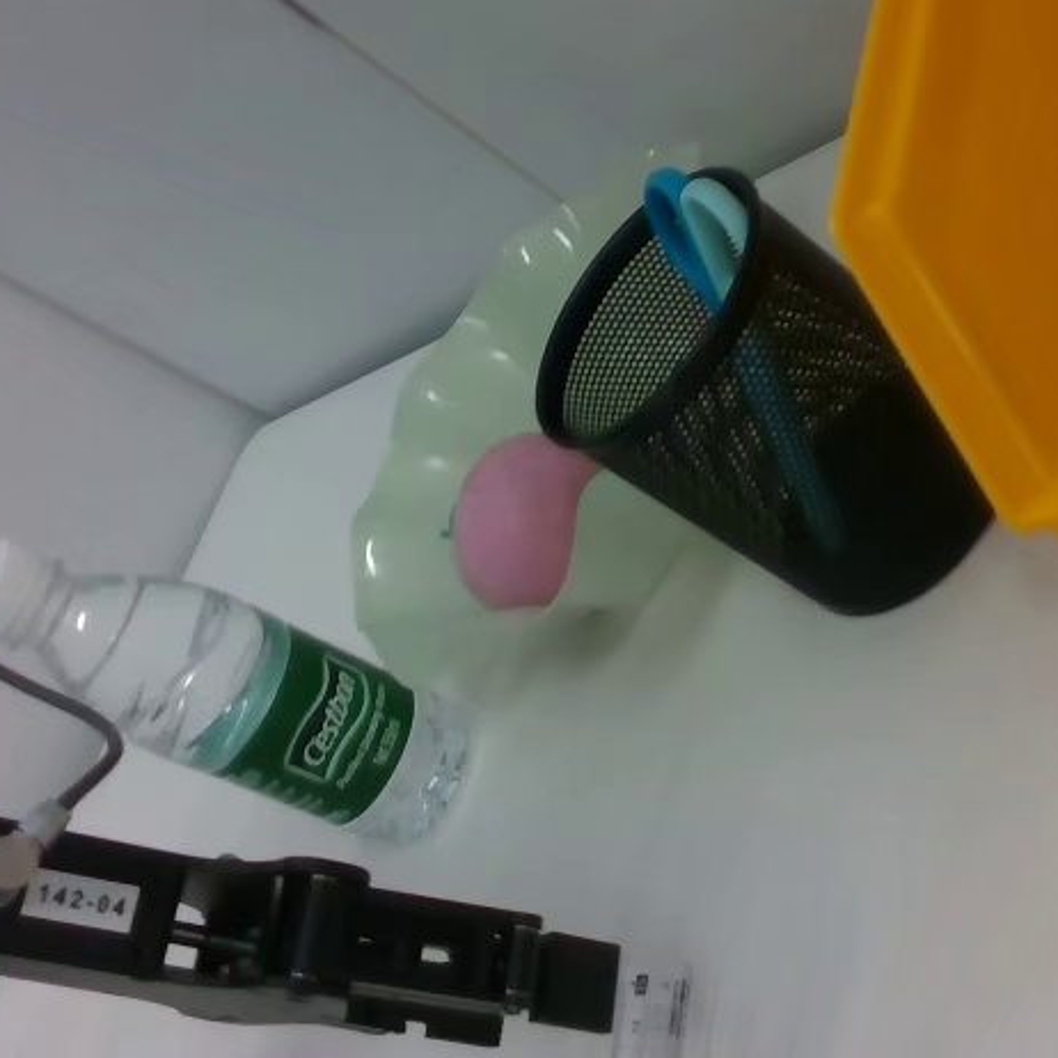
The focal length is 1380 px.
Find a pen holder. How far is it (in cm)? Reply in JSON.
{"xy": [772, 415], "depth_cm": 33.7}
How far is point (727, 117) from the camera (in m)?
0.55
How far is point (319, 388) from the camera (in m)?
0.90
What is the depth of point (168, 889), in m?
0.31
